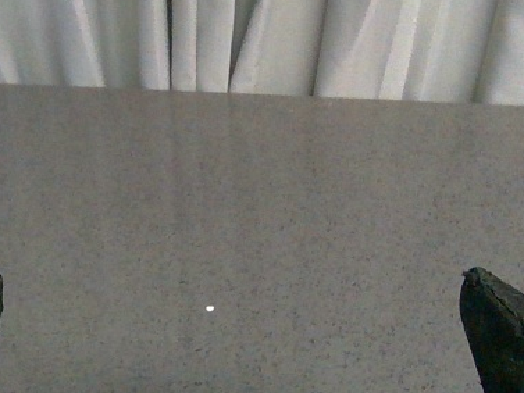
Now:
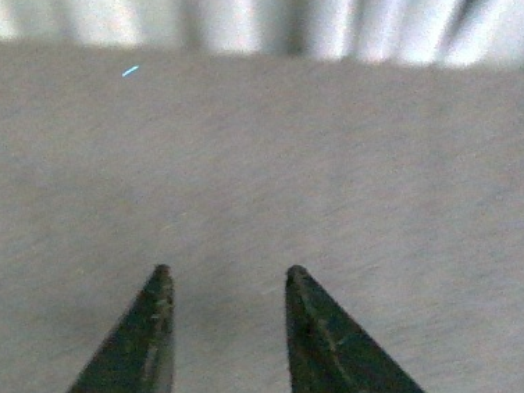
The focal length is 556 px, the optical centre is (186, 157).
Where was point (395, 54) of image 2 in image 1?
[200, 90]
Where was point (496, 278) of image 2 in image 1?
[230, 208]
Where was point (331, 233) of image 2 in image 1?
[125, 187]
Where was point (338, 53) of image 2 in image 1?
[161, 90]
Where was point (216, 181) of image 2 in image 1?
[51, 160]
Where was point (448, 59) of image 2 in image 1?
[236, 93]
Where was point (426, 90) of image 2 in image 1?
[217, 112]
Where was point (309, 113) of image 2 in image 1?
[131, 123]
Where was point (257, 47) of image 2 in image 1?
[105, 87]
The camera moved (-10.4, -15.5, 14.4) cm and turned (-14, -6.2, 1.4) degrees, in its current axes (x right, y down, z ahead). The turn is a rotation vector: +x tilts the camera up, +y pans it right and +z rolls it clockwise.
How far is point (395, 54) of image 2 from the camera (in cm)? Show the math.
Match in image 1: (200, 90)
Lens distortion: small
Without the rotation = (200, 90) rotated by (14, 6.2, -1.4) degrees = (260, -58)
Parallax in x = 260 - 395 = -135 px
Pixels from centre = 260 - 186 = 74 px
Depth = (focal length * move right - pixels from centre * move ahead) / parallax = (556 * (-10.4) - 74 * 14.4) / (-135) = (-5782.4 - 1065.6) / (-135) = -6848 / (-135) = 50.7 cm
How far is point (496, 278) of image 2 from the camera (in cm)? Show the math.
Match in image 1: (230, 208)
Lens distortion: small
Without the rotation = (230, 208) rotated by (14, 6.2, -1.4) degrees = (292, 69)
Parallax in y = 69 - 278 = -209 px
Pixels from centre = 69 - 157 = -88 px
Depth = (focal length * move down - pixels from centre * move ahead) / parallax = (556 * (-15.5) - (-88) * 14.4) / (-209) = (-8618 - (-1267.2)) / (-209) = -7350.8 / (-209) = 35.2 cm
